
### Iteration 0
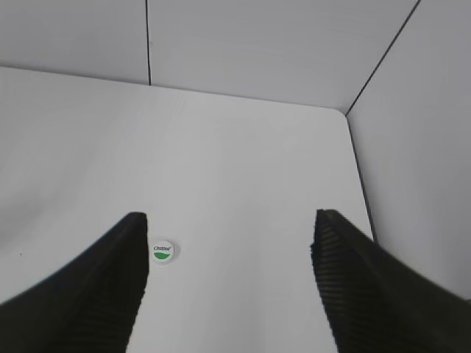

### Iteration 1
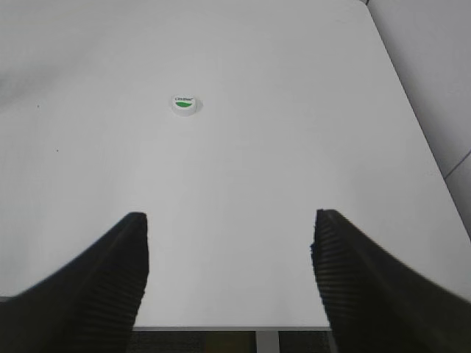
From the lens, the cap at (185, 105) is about 467 mm away.
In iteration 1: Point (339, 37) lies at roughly 603 mm from the camera.
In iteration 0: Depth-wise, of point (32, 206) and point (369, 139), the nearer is point (32, 206).
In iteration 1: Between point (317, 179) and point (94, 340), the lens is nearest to point (94, 340).
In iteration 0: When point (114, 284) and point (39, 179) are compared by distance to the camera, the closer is point (114, 284).
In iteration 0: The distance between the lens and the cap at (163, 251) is 496 mm.
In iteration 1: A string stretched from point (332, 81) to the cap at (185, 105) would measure 222 mm.
